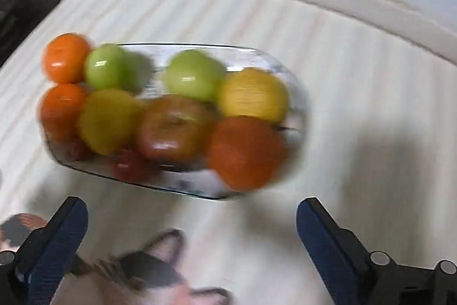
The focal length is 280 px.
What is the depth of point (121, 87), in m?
0.274
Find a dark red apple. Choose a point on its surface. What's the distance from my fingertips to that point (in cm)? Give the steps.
Where the fingertips would meet: pixel (193, 200), depth ≈ 12.9 cm
Dark red apple: pixel (176, 125), depth ≈ 20.6 cm
Forward = object depth - fingertip depth = 20.6 - 12.9 = 7.7 cm
Right of the fingertips ≈ -1.2 cm
Down from the fingertips ≈ -3.6 cm
Straight-line distance = sqrt(forward^2 + right^2 + down^2) = sqrt(7.7^2 + (-1.2)^2 + (-3.6)^2) = 8.6 cm
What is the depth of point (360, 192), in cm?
21.0
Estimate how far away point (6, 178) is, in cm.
29.8
